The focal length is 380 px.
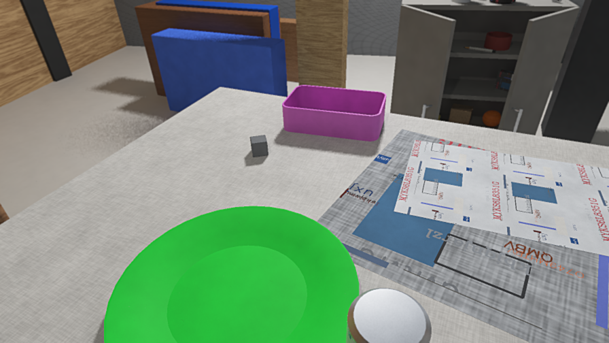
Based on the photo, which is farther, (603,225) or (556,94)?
(556,94)

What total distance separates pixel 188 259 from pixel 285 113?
349mm

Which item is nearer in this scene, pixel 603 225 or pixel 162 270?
pixel 162 270

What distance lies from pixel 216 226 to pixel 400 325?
1.022 feet

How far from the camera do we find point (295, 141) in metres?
0.70

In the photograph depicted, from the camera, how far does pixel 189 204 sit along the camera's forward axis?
56.0cm

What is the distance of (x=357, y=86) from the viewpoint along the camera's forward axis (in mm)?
2553

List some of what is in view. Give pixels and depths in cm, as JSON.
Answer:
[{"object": "plate", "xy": [236, 282], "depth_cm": 43.3}, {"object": "bin", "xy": [334, 120], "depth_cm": 69.1}, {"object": "cube", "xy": [259, 145], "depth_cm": 65.1}]

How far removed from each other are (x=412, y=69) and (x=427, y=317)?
1.30m

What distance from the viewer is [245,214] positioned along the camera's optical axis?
50.8 cm

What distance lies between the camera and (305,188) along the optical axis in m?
0.58

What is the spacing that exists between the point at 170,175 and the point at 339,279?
1.138ft

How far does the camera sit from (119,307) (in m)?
0.39

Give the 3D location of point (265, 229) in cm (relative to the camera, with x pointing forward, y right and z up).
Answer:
(49.4, -5.1, -7.4)

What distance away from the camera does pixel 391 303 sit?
252mm

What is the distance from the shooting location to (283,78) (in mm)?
2010

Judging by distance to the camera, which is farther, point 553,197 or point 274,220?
point 553,197

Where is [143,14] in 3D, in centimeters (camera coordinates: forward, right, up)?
(223.1, -93.9, 91.5)
